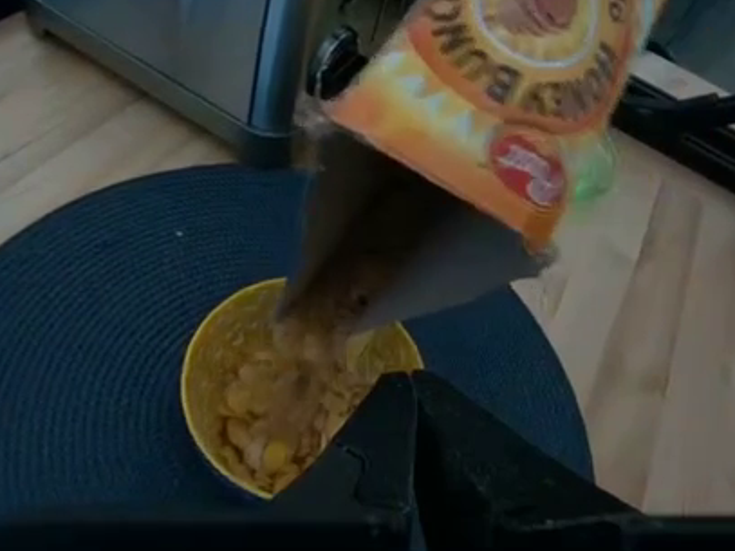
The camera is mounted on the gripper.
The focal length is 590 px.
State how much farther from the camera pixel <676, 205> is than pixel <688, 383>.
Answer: 12.4 centimeters
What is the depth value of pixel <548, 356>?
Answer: 39.8 centimeters
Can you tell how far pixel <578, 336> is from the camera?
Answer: 42.1 centimeters
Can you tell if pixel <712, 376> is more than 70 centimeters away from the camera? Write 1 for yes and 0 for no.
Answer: 0
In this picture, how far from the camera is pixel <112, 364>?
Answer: 32.2 centimeters
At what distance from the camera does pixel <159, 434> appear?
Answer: 30.5 centimeters
